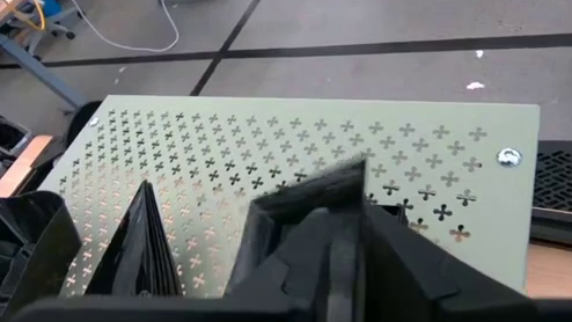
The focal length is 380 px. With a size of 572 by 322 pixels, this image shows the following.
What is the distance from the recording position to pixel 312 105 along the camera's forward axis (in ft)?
0.716

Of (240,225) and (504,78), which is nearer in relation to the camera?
(240,225)

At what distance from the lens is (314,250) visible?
0.075 metres

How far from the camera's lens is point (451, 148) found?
0.540 feet

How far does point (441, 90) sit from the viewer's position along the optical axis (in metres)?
1.419

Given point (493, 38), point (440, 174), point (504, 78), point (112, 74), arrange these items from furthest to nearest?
point (112, 74) > point (493, 38) > point (504, 78) > point (440, 174)

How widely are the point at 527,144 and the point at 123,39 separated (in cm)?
333.3

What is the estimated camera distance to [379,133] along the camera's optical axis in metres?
0.187

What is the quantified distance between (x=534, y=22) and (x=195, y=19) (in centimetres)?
212.4

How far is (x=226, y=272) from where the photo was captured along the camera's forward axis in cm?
18.2

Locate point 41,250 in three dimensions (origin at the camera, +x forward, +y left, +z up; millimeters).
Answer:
(203, 128, -47)

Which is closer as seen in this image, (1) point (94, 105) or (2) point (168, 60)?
(1) point (94, 105)

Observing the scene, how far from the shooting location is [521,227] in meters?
0.134

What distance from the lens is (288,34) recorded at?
6.838ft

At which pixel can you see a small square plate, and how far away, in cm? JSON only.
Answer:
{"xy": [317, 197], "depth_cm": 13.6}

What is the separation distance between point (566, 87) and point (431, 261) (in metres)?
1.492

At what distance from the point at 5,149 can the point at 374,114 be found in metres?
2.240

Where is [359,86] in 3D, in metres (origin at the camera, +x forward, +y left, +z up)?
(1.624, -0.324, 0.327)
